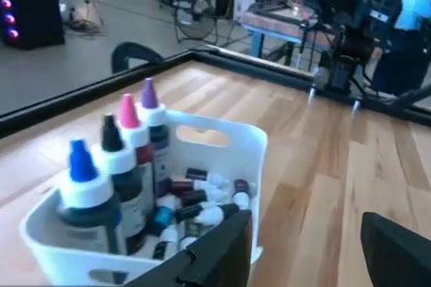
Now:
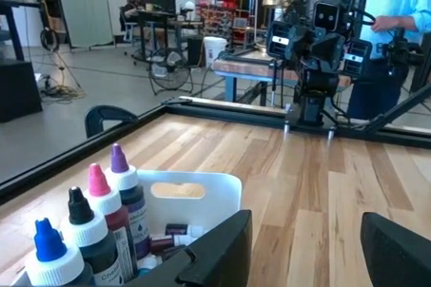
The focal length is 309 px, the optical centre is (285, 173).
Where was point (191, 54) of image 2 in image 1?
[219, 4]
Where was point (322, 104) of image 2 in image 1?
[352, 71]
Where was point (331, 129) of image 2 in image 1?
[358, 99]
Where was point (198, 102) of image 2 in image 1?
[225, 53]
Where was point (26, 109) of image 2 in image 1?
[49, 40]
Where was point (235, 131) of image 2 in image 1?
[260, 88]
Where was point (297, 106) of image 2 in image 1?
[325, 71]
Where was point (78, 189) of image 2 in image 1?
[112, 117]
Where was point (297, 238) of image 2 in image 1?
[313, 200]
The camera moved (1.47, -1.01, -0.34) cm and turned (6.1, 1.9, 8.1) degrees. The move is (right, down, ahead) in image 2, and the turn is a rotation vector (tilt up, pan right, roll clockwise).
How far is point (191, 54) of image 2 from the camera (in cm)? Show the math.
Same point in image 1: (219, 4)
Lens distortion: small
Corrected for the turn = (219, 4) rotated by (-6.1, -1.9, -8.1) degrees = (192, 54)
Parallax in x = 192 − 191 = 1 px, too small to triangulate
Estimated depth ≈ 390.3 cm
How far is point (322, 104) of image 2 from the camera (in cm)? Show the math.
Same point in image 1: (352, 71)
Lens distortion: small
Corrected for the turn = (352, 71) rotated by (-6.1, -1.9, -8.1) degrees = (327, 99)
Parallax in x = 327 − 322 = 5 px, too small to triangulate
Estimated depth ≈ 73.9 cm
